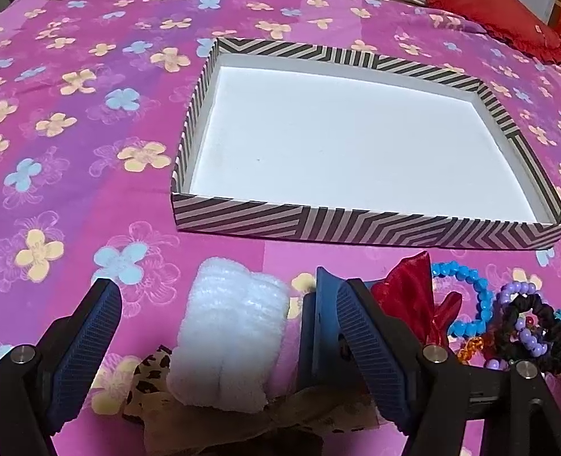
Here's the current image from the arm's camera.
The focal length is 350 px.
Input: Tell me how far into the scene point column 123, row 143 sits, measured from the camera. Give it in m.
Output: It's roughly 0.271 metres from the lens.
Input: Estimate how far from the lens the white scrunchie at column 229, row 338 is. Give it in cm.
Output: I'd estimate 14.1 centimetres.
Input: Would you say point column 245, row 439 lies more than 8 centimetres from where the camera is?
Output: Yes
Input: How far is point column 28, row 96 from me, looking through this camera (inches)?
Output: It's roughly 11.8 inches from the lens.
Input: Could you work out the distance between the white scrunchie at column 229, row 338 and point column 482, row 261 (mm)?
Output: Somewhere around 210 millimetres.
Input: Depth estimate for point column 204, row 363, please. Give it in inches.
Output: 5.2 inches.
